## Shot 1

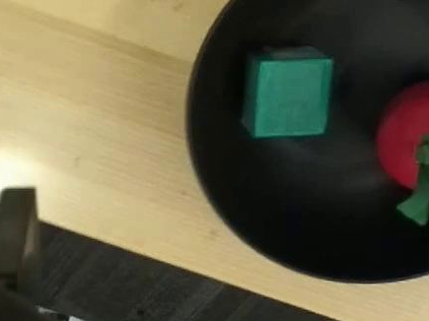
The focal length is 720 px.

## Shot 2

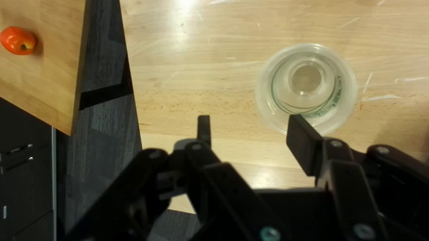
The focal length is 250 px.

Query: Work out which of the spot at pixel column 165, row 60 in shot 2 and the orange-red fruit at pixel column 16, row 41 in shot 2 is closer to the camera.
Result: The spot at pixel column 165, row 60 in shot 2 is the nearer one.
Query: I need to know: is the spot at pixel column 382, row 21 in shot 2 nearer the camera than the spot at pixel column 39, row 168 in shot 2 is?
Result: Yes.
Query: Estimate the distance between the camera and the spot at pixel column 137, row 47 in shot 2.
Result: Depth: 0.448 m.
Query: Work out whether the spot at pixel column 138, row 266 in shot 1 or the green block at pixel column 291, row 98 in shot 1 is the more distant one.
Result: The spot at pixel column 138, row 266 in shot 1 is farther.
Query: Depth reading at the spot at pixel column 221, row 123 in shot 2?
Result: It's 0.433 m away.
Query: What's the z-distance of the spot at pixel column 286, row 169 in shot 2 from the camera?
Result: Approximately 0.415 m.
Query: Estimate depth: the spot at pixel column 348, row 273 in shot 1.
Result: Maybe 0.373 m.
